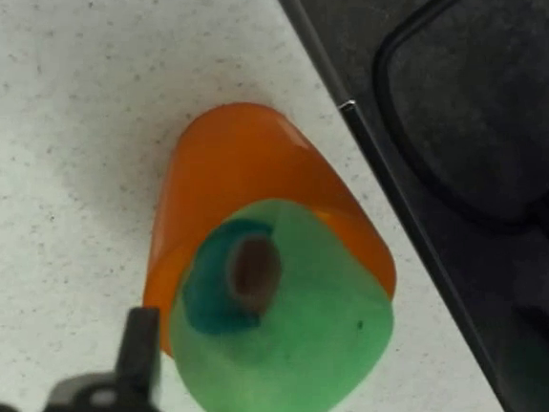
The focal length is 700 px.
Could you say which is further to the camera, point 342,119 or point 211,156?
point 342,119

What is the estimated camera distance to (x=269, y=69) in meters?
0.255

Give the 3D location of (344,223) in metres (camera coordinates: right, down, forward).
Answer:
(0.018, 0.005, 0.191)

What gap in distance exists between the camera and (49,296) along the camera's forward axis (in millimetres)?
301

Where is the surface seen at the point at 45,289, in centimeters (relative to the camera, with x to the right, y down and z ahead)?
(-10.1, 3.6, 29.8)

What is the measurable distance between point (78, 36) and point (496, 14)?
1.083m

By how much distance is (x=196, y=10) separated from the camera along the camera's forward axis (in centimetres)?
23.7

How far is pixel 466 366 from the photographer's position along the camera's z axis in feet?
1.244

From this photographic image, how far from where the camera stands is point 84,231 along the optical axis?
283 millimetres

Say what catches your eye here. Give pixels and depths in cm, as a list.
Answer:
- orange cup [238, 156]: 21.5 cm

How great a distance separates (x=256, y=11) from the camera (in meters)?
0.241

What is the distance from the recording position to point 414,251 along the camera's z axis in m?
0.324

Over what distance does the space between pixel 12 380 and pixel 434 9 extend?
1.008 meters

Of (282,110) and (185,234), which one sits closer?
(185,234)

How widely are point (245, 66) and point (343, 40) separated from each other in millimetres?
994

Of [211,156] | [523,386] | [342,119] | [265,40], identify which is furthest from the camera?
[342,119]

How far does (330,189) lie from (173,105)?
8.4 cm

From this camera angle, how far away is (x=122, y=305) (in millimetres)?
311
